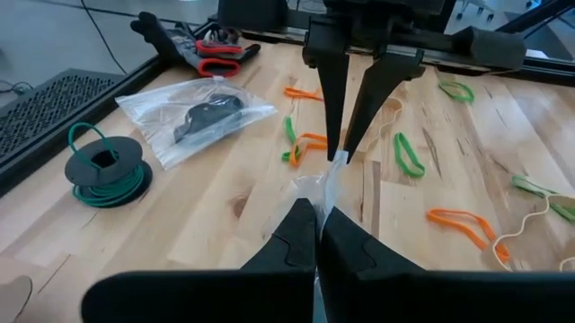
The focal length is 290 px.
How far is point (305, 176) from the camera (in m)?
0.323
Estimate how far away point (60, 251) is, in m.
0.245
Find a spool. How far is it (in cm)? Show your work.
Pixel: (106, 170)
Edge pixels: (93, 206), (116, 137)
Size in the image = sqrt((116 - 93)^2 + (206 - 137)^2) = 73 px
Real size: about 7.2 cm
Depth = focal length * real size / size in the image = 290 * 7.2 / 73 = 28.6 cm
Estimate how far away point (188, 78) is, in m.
0.467
